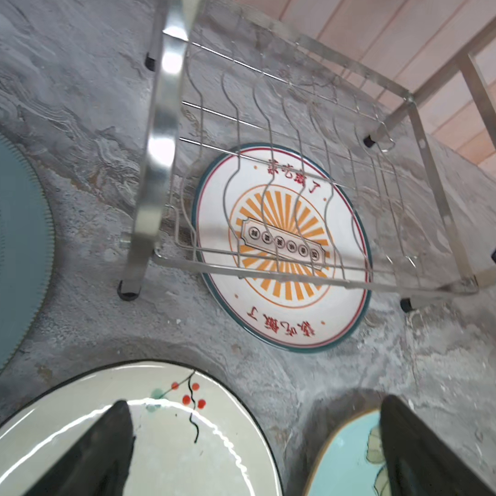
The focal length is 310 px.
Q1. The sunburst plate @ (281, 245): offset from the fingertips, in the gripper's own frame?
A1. right by 3 cm, then down by 6 cm, then forward by 21 cm

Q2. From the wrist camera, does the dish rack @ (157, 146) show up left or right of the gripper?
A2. left

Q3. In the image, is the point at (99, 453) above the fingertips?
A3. no

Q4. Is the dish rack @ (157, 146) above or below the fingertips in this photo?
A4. above

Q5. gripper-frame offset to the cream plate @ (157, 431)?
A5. left by 6 cm, then down by 10 cm, then forward by 6 cm

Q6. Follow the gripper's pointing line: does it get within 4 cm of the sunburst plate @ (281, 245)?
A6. no

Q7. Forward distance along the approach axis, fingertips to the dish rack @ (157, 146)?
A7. 7 cm

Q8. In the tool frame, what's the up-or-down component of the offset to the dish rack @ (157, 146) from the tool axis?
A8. up by 6 cm

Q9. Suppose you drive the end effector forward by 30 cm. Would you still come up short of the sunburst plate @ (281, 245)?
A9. no

